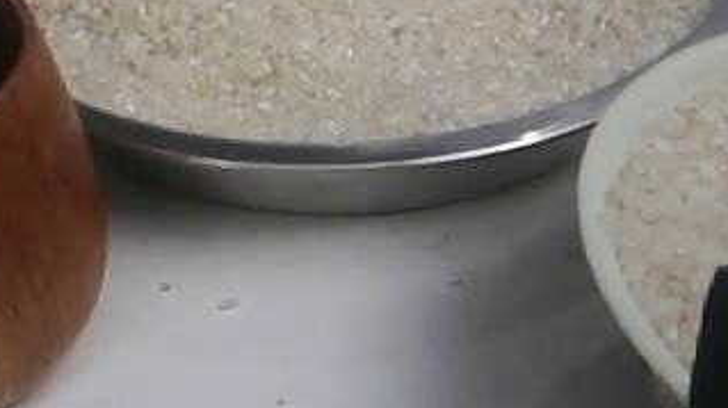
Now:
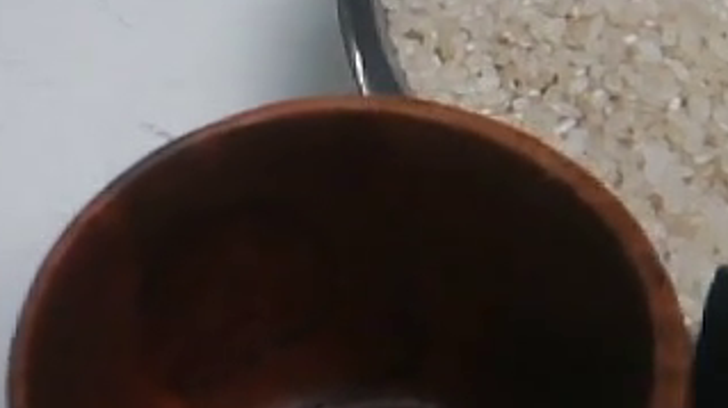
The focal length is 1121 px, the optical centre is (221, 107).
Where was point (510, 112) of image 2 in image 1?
[44, 32]
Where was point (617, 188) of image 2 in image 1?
[107, 61]
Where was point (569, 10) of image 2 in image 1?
out of view
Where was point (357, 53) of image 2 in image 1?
out of view
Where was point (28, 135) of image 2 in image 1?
out of view
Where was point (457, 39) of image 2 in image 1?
out of view
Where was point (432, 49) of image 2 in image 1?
out of view
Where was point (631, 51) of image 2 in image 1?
out of view
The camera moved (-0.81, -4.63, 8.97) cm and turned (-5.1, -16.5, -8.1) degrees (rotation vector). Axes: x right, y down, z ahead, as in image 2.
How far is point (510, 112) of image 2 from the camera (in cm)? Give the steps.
Same point in image 1: (44, 32)
Lens distortion: small
Without the rotation = (44, 32) rotated by (5.1, 16.5, 8.1) degrees = (388, -71)
Parallax in y = -71 − 112 = -183 px
Pixels from centre = -71 − 107 = -178 px
Depth = (focal length × move down − pixels from centre × move ahead) ÷ parallax = (1121 × (-4.63) − (-178) × 8.97) ÷ (-183) = (-5190.23 − (-1596.66)) ÷ (-183) = -3593.57 ÷ (-183) = 19.6 cm
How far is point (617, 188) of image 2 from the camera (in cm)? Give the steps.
Same point in image 1: (107, 61)
Lens distortion: small
Without the rotation = (107, 61) rotated by (5.1, 16.5, 8.1) degrees = (447, -34)
Parallax in y = -34 − 188 = -222 px
Pixels from centre = -34 − 107 = -141 px
Depth = (focal length × move down − pixels from centre × move ahead) ÷ parallax = (1121 × (-4.63) − (-141) × 8.97) ÷ (-222) = (-5190.23 − (-1264.77)) ÷ (-222) = -3925.46 ÷ (-222) = 17.7 cm
